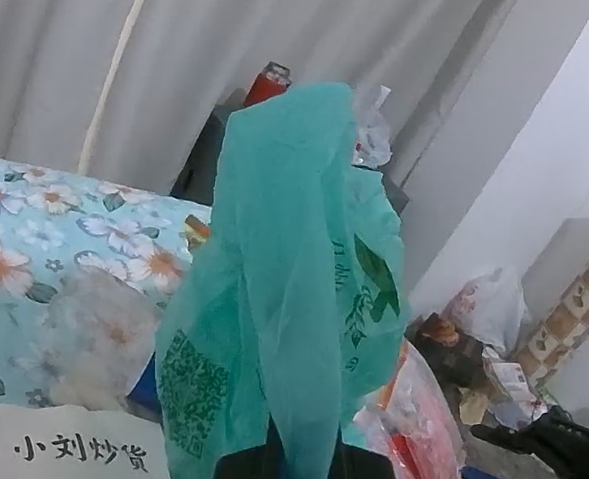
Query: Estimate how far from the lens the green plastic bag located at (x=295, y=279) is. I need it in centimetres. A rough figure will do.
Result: 10 cm
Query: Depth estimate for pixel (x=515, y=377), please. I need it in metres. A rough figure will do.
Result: 1.45 m
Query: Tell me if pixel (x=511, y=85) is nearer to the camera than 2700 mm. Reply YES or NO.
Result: YES
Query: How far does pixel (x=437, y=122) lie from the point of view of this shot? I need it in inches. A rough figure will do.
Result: 61 in
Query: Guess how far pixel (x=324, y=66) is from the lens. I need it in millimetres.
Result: 1416 mm
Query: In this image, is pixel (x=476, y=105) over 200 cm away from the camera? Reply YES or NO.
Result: NO
